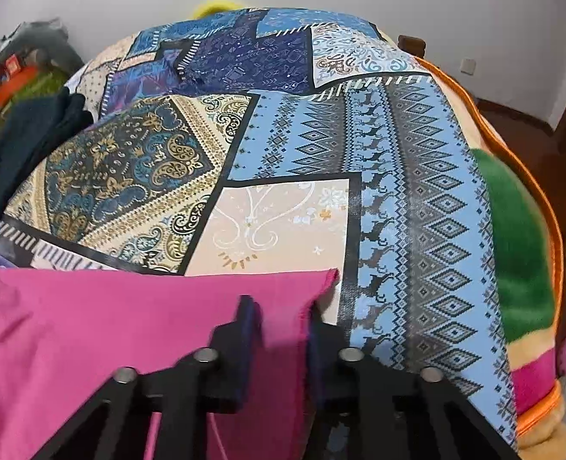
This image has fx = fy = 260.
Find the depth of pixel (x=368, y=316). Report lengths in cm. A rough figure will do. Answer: 11
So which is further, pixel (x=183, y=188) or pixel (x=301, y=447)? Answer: pixel (x=183, y=188)
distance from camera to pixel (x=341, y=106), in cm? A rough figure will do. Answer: 22
